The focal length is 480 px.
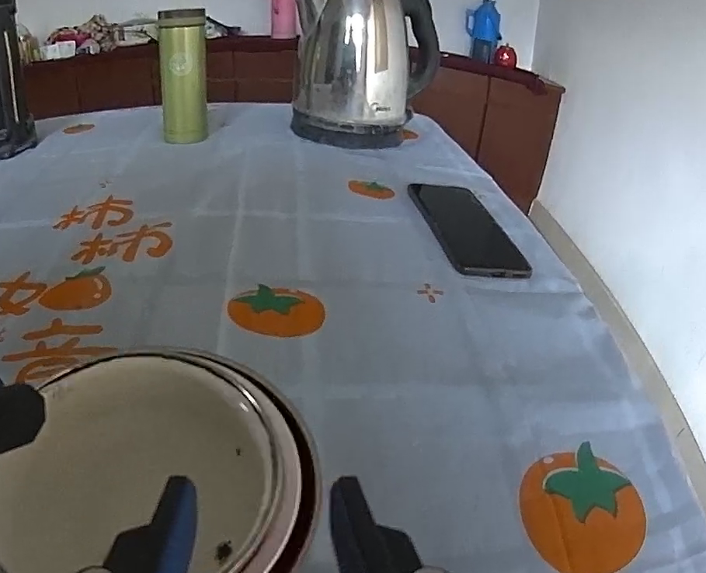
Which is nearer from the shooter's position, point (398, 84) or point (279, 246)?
point (279, 246)

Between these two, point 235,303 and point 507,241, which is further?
point 507,241

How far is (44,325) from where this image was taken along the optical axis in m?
0.268

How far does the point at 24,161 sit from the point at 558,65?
2489mm

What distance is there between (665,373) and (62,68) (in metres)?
2.888

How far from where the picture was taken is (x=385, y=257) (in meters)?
0.385

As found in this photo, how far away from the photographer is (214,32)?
85.62 inches

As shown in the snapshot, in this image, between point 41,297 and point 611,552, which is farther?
point 41,297

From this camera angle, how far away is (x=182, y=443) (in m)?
0.154

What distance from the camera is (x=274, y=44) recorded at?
206.4 cm

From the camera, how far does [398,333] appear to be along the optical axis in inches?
12.08

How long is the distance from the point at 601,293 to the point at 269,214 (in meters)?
1.833

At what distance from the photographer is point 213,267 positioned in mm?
343

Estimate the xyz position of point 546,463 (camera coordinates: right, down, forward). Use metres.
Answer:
(0.111, 0.091, 0.235)

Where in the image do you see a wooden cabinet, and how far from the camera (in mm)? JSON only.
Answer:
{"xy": [507, 112], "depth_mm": 2235}

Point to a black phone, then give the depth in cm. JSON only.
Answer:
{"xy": [468, 229], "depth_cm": 43.7}

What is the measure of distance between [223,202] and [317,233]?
10.3 centimetres

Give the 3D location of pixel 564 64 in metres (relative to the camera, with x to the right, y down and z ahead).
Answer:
(1.135, -1.178, 2.119)

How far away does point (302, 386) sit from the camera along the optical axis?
0.844 ft
